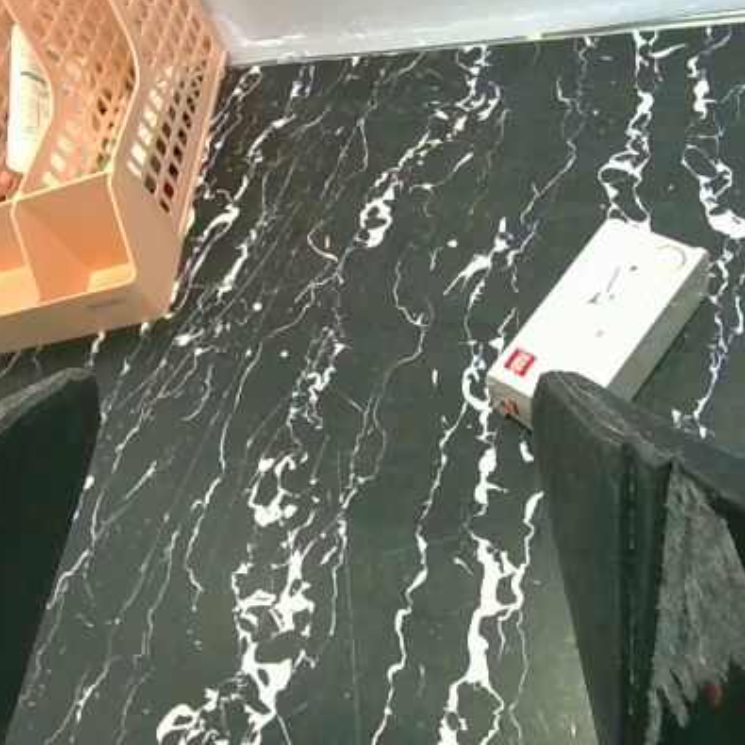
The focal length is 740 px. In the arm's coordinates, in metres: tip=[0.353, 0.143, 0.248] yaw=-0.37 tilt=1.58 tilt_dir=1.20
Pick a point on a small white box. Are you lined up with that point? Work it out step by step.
Small white box: at (630, 291)
Where the gripper would land if lowered vertically: (535, 663)
Error right in the image ≈ 0.080 m
Error up in the image ≈ 0.149 m
Image right, in the arm's axes = (cos(yaw), sin(yaw)) = (cos(-0.37), sin(-0.37)) = (0.932, -0.362)
Image up, in the arm's axes = (-sin(yaw), cos(yaw)) = (0.362, 0.932)
Move = error right · image right + error up · image up = 0.080 · (0.932, -0.362) + 0.149 · (0.362, 0.932) = (0.128, 0.110) m
Target = tip + move = (0.353, 0.143) + (0.128, 0.110) = (0.481, 0.253) m
Distance to move = √(0.128² + 0.110²) = 0.169 m
Lined up (within 0.02 m)? 0.169 ≥ 0.02, so no
